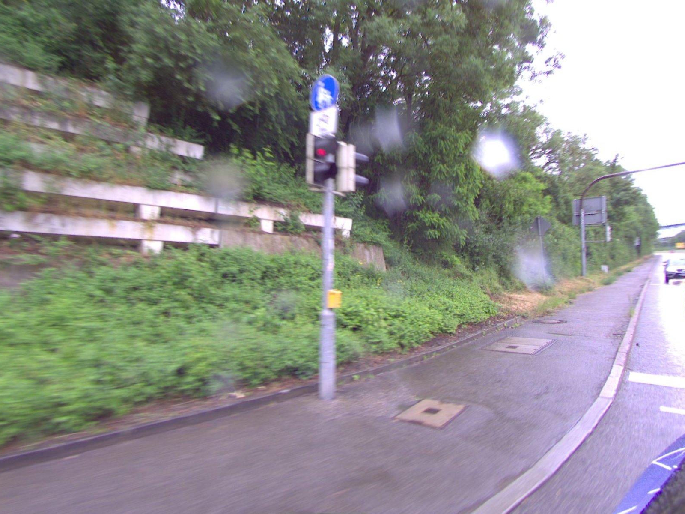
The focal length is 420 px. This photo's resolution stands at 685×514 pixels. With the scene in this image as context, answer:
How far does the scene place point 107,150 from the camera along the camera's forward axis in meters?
6.77

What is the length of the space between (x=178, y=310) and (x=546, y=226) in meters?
18.3

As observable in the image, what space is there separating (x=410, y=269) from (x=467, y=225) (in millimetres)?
4498

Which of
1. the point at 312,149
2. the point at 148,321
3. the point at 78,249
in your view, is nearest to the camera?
the point at 312,149

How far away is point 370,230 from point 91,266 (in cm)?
711

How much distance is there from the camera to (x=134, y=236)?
674 cm

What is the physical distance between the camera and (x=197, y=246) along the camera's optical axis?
24.0 feet

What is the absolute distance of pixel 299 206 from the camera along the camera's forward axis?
9.38m

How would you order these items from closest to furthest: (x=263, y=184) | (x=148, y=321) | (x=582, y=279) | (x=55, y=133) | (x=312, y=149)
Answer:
(x=312, y=149) → (x=148, y=321) → (x=55, y=133) → (x=263, y=184) → (x=582, y=279)

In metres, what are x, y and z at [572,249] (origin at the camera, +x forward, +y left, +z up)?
(23.30, -12.32, 0.36)

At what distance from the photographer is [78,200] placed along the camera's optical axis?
640 cm

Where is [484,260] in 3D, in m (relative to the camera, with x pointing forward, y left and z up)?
(14.35, -4.72, -0.11)

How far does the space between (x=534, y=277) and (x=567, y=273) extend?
6.17m

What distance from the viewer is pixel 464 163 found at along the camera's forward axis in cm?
1216

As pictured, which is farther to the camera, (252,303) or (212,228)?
(212,228)

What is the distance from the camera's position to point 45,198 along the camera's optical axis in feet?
20.2

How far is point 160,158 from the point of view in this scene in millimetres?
7505

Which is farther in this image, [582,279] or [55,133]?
[582,279]

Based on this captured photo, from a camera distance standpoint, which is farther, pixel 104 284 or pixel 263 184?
pixel 263 184

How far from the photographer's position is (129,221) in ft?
21.8

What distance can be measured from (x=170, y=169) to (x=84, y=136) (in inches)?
56.5

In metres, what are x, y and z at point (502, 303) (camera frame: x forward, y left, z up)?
(11.70, -4.33, -1.20)

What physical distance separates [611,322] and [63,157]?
438 inches
